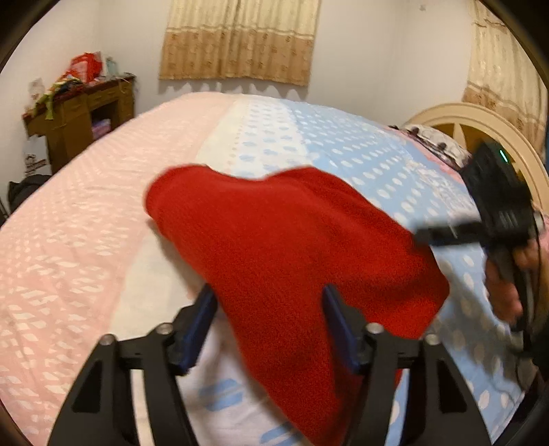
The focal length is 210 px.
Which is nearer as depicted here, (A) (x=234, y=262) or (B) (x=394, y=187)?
(A) (x=234, y=262)

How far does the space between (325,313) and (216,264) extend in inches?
2.50

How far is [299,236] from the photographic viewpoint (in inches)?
4.97

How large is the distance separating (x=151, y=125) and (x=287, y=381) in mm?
660

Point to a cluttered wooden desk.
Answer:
[79, 113]

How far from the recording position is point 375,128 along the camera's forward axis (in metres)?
0.935

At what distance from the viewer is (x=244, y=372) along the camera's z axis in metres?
0.116

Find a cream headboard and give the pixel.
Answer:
[480, 120]

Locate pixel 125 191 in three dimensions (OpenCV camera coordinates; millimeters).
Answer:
(-200, -59, 240)

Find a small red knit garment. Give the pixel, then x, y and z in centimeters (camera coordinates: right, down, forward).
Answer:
[274, 247], at (0.3, 0.7, 11.6)

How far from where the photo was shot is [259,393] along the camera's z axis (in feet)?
0.347

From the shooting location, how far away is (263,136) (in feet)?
1.565

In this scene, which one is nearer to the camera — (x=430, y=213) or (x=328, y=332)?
(x=328, y=332)

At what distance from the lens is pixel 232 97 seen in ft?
2.977

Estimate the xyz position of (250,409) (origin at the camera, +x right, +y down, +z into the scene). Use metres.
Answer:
(-0.011, 0.112, 0.098)

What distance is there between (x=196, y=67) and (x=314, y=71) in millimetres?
1169

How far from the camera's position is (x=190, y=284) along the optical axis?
6.16 inches

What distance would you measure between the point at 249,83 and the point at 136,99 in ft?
4.188

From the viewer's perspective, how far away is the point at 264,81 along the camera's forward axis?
66.94 inches

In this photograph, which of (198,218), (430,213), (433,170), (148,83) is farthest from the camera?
(148,83)
